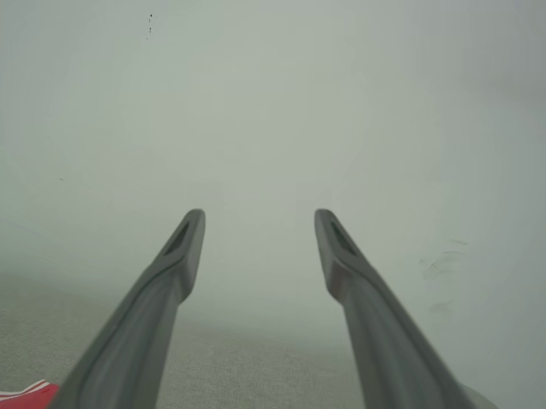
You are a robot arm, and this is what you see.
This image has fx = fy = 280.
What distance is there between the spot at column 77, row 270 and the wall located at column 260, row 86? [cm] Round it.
About 60 cm.

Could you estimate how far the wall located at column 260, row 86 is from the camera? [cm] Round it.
About 54 cm.

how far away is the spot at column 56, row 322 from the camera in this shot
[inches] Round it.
About 15 in.

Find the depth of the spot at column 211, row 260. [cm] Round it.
About 61 cm.

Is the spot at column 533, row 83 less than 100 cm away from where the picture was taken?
Yes.

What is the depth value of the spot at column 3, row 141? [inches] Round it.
About 24 in.

